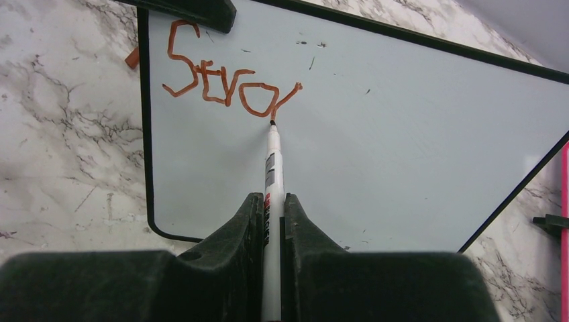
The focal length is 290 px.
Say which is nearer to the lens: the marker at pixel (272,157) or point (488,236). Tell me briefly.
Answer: The marker at pixel (272,157), it seems.
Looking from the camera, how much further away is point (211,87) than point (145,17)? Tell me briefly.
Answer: Looks like 0.025 metres.
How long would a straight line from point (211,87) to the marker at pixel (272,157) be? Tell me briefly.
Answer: Somewhere around 0.063 metres.
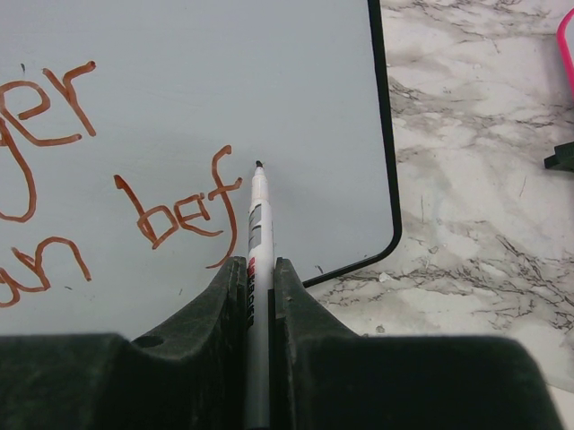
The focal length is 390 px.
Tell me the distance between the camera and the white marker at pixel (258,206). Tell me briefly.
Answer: Looks like 0.168 metres.
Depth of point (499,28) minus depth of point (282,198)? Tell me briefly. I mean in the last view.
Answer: By about 0.145 metres.
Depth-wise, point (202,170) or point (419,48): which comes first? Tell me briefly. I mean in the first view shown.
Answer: It's point (419,48).
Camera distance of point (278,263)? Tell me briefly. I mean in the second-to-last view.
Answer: 0.115 metres.
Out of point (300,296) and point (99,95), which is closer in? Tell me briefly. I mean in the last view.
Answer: Point (300,296) is nearer the lens.
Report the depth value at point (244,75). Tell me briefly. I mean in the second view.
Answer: It's roughly 0.182 metres from the lens.
